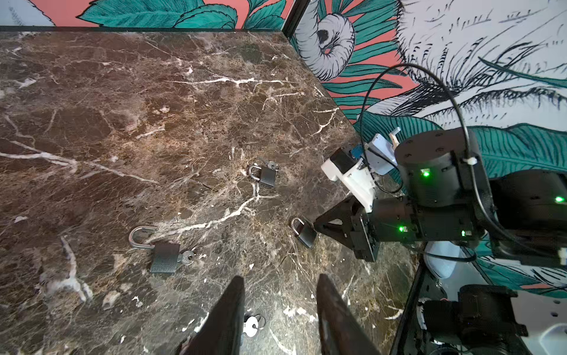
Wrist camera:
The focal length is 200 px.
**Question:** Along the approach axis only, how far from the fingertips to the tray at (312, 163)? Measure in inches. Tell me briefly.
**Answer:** I'd need a view that shows the tray, and this one doesn't.

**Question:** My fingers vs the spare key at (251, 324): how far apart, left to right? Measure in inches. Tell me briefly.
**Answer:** My estimate is 1.3 in left.

